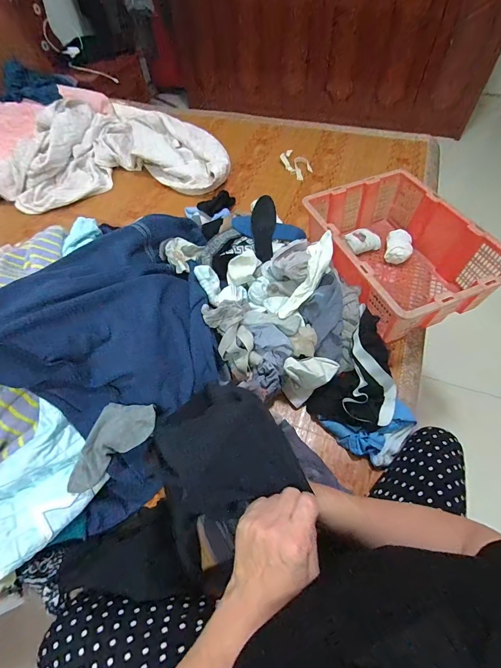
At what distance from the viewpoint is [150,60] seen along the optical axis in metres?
2.095

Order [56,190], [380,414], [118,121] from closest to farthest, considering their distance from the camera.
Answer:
[380,414] < [56,190] < [118,121]

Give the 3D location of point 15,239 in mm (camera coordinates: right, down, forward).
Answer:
(-773, -310, 1036)

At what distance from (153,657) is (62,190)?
131.2 centimetres

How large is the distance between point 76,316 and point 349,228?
0.819 meters

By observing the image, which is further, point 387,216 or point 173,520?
point 387,216

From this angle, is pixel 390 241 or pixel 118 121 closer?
pixel 390 241

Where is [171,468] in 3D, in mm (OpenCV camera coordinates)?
(-155, 263, 615)

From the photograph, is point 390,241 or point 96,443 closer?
point 96,443

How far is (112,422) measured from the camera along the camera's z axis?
564mm

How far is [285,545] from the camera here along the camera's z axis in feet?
0.937

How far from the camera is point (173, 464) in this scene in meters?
0.618

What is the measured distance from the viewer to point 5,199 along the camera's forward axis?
1.149m

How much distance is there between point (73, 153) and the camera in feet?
3.913

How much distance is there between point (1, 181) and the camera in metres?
1.137

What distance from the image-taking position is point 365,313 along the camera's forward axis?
0.709 metres

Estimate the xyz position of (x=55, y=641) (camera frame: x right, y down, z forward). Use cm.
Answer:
(-29.6, 46.7, 47.9)

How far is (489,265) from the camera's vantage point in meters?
0.772

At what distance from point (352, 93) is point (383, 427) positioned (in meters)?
2.040

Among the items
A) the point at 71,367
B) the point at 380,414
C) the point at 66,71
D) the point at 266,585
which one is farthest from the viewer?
the point at 66,71

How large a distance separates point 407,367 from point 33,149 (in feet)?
4.611

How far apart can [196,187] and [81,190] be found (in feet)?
1.382

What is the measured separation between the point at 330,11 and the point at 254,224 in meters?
1.527
